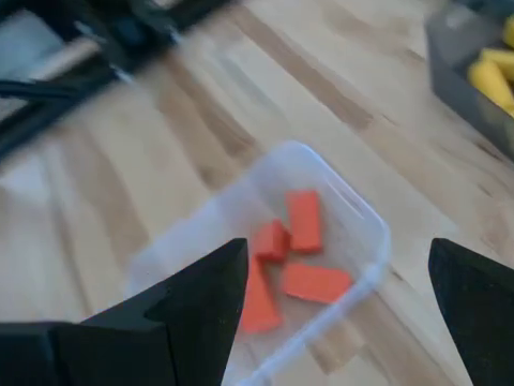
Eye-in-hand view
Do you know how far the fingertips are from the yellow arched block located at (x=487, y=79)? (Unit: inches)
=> 12.8 inches
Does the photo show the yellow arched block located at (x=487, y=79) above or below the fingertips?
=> above
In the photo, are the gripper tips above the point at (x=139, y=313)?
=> yes
